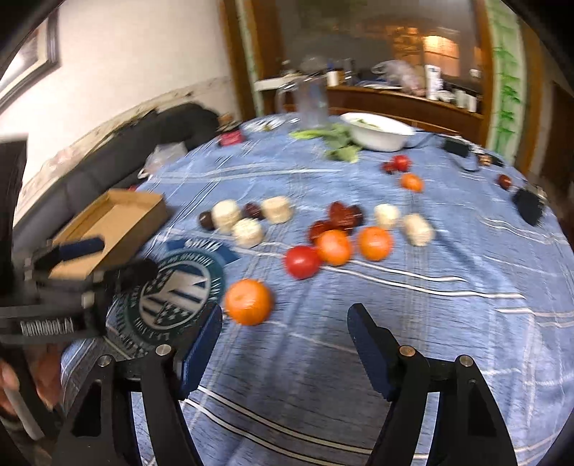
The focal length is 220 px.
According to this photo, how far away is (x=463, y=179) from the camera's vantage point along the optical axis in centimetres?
28.9

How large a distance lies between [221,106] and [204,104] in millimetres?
145

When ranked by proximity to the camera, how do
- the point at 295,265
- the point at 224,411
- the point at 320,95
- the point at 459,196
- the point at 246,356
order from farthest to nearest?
1. the point at 320,95
2. the point at 459,196
3. the point at 295,265
4. the point at 246,356
5. the point at 224,411

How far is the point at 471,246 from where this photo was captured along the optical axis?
0.18 metres

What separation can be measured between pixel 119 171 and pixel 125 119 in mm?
415

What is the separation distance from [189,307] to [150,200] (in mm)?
215

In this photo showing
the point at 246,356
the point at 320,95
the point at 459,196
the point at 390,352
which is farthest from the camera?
the point at 320,95

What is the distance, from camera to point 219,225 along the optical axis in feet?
0.81

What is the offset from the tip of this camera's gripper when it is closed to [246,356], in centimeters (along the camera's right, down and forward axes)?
(-2.9, 4.6, 2.1)

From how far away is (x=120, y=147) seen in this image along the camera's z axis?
2.770 ft

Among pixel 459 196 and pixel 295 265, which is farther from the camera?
pixel 459 196

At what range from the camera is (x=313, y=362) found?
14.1 cm

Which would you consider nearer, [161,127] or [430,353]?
[430,353]

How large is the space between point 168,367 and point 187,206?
0.30 m

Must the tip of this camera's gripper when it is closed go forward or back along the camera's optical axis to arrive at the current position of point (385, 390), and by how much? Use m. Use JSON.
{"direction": "back", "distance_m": 0.073}

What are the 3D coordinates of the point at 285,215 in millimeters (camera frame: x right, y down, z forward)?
(2, -37, 252)

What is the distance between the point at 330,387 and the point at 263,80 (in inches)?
53.39

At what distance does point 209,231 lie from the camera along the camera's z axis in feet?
0.87

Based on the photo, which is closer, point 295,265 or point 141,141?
point 295,265

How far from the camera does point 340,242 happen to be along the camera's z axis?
0.19m

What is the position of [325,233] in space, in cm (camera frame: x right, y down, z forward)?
(3.8, -1.3, 19.8)

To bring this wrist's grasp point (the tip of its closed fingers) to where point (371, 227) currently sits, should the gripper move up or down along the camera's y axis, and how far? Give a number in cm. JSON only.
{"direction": "up", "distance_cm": 5.6}

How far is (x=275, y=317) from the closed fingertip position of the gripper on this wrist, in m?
0.05

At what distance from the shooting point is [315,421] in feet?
0.36

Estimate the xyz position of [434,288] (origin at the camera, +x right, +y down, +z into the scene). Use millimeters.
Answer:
(139, 37, 165)

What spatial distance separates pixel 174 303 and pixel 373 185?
0.26 meters

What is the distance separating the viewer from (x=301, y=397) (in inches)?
4.85
